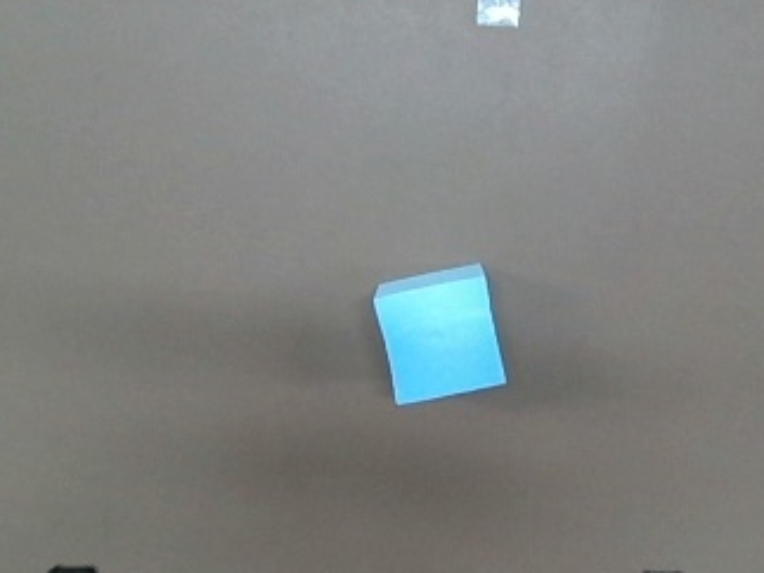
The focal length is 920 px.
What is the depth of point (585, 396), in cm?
55.4
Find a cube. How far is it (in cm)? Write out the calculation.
Location: (443, 337)
Opposite edges: (383, 347), (494, 324)
Size in pixels = √((494 - 383)² + (347 - 324)²) = 113 px
True size ≈ 6.1 cm
Distance from the camera = focal length × true size / size in pixels = 920 × 6.1 / 113 = 49.7 cm
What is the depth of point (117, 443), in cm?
55.5
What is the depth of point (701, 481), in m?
0.561
